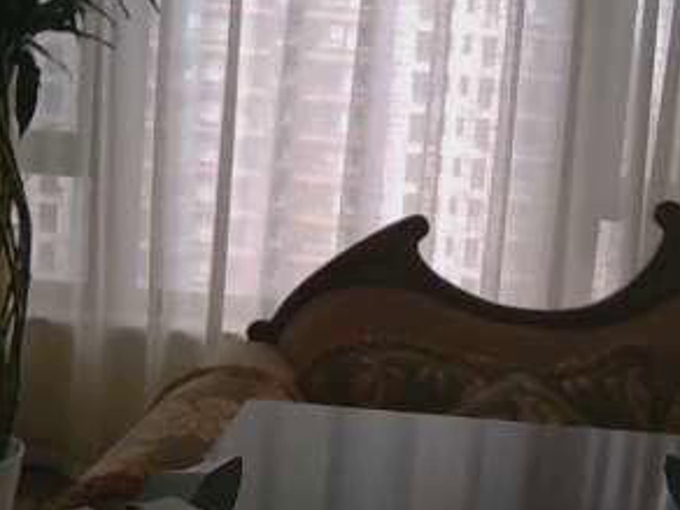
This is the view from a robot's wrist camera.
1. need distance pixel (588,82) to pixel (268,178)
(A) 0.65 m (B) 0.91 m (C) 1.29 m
B
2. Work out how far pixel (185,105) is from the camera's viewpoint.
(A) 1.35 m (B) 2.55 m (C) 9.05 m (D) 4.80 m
B
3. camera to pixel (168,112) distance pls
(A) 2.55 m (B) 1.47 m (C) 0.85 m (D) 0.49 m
A
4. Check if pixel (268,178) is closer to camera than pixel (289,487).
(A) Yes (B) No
B
